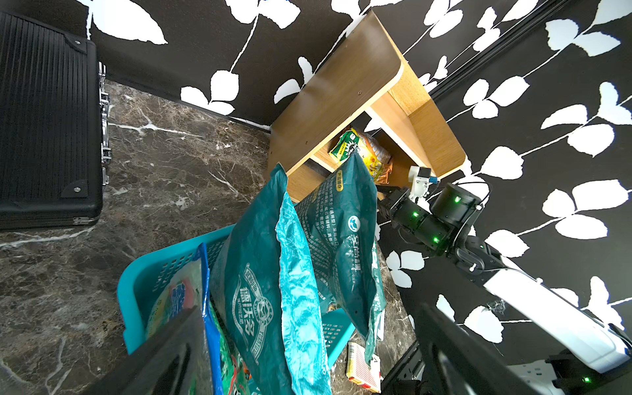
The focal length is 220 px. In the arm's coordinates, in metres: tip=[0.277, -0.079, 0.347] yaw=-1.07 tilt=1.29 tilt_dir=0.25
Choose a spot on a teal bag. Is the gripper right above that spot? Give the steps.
Teal bag: pixel (336, 213)
Where the gripper would land: (139, 373)
Offset right in the image ~ 0.061 m
Offset up in the image ~ 0.100 m
Image right, in the arm's axes = (cos(yaw), sin(yaw)) = (cos(-1.07), sin(-1.07)) = (0.480, -0.877)
Image up, in the arm's axes = (-sin(yaw), cos(yaw)) = (0.877, 0.480)
Move = offset right * image right + offset up * image up = 0.061 * (0.480, -0.877) + 0.100 * (0.877, 0.480) = (0.117, -0.005) m
Target = tip + move = (0.277, -0.079) + (0.117, -0.005) = (0.394, -0.084) m
Length of the move = sqrt(0.117**2 + (-0.005)**2) = 0.117 m
Lined up (within 0.02 m)? 0.117 >= 0.02, so no
